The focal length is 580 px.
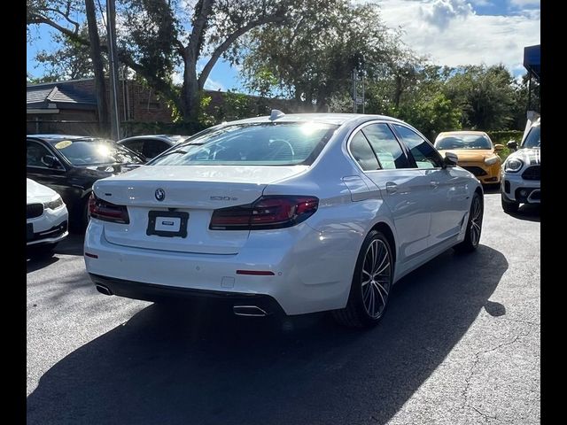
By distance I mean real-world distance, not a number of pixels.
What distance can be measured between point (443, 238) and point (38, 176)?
20.0 feet

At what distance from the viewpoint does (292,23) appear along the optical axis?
81.6ft

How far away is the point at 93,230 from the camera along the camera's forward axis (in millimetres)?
4098

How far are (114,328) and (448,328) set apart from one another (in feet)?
8.31

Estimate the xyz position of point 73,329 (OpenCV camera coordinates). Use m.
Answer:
(-1.61, 0.90, 4.45)

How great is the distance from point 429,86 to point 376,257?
3507 centimetres

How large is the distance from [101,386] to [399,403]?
1.75 metres

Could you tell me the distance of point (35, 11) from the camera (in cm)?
2250

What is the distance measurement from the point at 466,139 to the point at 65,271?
11469 millimetres

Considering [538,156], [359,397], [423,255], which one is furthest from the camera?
[538,156]

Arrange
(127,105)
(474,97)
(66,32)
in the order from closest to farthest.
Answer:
1. (66,32)
2. (127,105)
3. (474,97)

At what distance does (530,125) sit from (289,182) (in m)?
10.5

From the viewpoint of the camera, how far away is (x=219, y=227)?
11.7ft

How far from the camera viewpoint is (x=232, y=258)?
11.4 ft

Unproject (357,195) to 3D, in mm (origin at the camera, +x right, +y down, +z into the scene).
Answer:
(524, -122, 4117)

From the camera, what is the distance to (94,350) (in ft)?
13.3

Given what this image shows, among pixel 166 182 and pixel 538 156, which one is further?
pixel 538 156

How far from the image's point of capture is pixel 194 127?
826 inches

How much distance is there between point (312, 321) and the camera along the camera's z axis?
4523mm

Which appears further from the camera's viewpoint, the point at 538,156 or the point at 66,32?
the point at 66,32

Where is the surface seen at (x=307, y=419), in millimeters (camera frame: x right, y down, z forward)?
(128, 1088, 3057)

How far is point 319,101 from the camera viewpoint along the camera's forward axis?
2905cm

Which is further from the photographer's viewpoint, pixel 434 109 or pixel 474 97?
pixel 474 97
